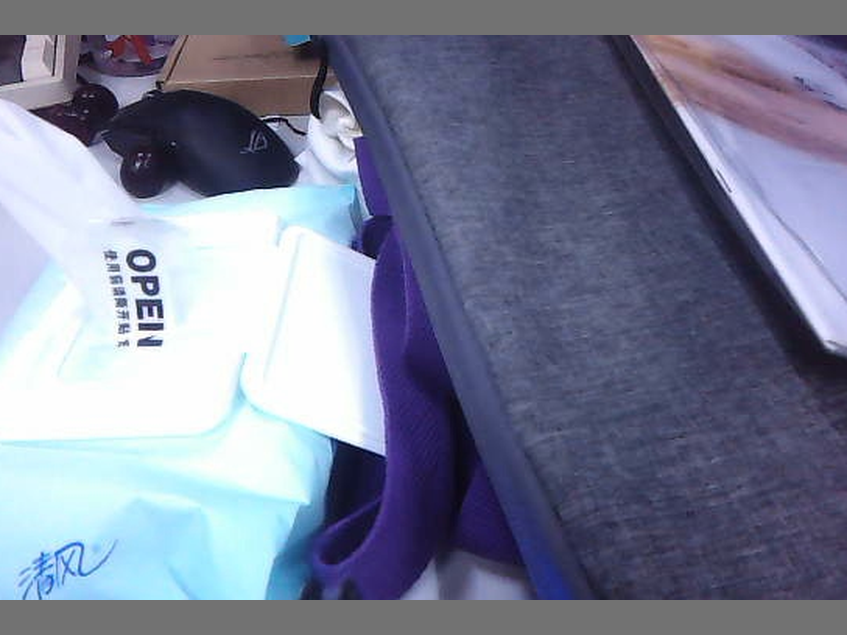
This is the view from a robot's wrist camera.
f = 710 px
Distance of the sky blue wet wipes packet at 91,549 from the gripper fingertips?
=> Measured from the fingertips, the sky blue wet wipes packet at 91,549 is 4.3 inches away.
